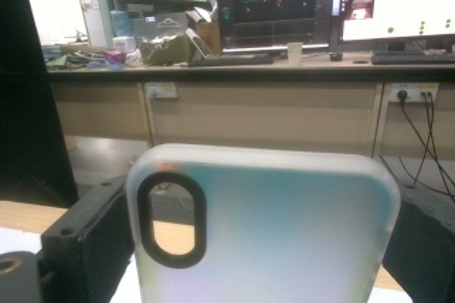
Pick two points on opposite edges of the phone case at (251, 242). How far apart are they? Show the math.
True size: about 6.3 cm
Opposite edges: (133, 242), (389, 242)
Apparent size = 389 - 133 = 256 px
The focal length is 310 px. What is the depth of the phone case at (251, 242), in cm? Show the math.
Depth = focal length * true size / apparent size = 310 * 6.3 / 256 = 7.6 cm
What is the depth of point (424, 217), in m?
0.074
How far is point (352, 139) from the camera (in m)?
1.493
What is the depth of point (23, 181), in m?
1.459
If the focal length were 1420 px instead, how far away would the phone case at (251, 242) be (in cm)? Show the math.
Depth = focal length * true size / apparent size = 1420 * 6.3 / 256 = 34.9 cm
